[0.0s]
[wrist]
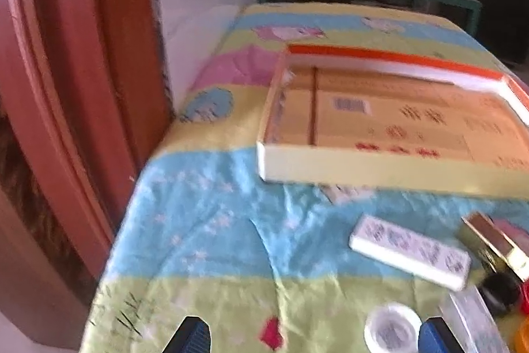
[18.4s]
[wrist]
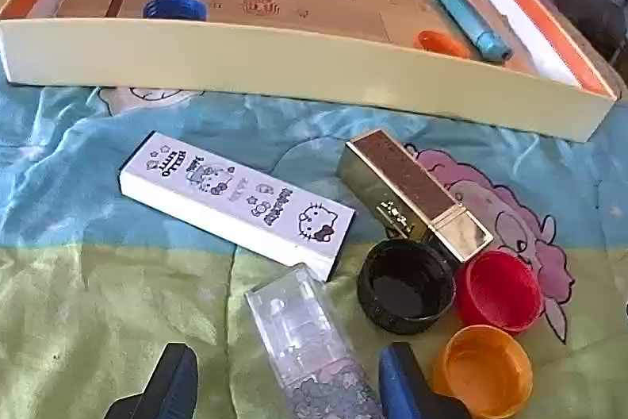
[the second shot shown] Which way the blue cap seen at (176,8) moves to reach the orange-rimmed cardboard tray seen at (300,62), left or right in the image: right.
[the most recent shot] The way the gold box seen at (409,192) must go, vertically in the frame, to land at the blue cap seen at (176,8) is up.
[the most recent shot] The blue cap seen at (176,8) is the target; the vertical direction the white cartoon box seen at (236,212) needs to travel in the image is up.
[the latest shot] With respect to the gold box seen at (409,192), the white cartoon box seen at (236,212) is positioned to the left in the frame.
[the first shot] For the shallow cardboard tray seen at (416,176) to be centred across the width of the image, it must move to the left.
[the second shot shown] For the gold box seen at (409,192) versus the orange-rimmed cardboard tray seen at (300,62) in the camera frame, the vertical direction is down.
